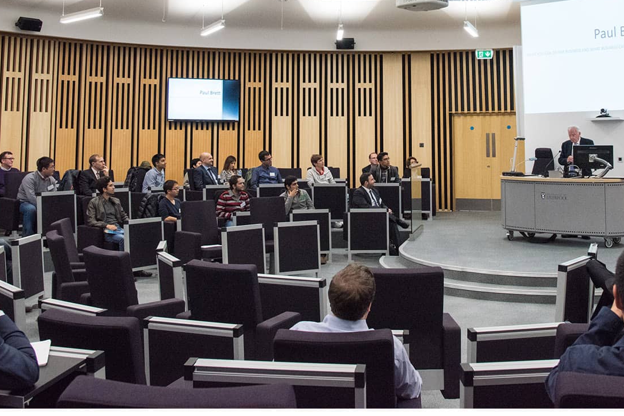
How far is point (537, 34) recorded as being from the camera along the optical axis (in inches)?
436

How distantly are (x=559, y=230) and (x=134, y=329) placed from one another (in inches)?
268

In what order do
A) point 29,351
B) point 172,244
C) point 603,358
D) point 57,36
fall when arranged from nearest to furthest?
point 603,358 → point 29,351 → point 172,244 → point 57,36

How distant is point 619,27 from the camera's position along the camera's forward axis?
10.2 metres

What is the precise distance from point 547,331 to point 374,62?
12847mm

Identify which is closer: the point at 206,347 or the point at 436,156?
the point at 206,347

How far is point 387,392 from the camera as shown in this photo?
222 centimetres

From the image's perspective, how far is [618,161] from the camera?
1060cm

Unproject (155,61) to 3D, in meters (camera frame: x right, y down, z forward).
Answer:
(-3.75, -3.55, 14.13)

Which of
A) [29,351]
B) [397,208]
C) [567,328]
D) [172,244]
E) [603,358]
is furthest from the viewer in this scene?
[397,208]

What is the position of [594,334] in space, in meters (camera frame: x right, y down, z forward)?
(0.87, 0.39, 1.81)

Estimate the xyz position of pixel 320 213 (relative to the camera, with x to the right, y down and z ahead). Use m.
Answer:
(0.12, 0.06, 7.74)

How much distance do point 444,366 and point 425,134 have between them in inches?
466

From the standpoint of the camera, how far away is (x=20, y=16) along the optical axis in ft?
39.8

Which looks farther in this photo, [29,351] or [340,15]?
[340,15]

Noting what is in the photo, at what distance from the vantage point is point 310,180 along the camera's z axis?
9.81 metres

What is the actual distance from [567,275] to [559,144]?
8.54 m

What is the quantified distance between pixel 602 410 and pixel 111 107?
1418 centimetres

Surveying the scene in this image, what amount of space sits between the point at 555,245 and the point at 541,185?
2.82ft

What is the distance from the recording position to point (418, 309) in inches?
132

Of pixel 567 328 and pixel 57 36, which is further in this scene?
pixel 57 36

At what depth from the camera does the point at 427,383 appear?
11.1 ft

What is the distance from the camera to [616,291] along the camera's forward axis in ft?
5.53
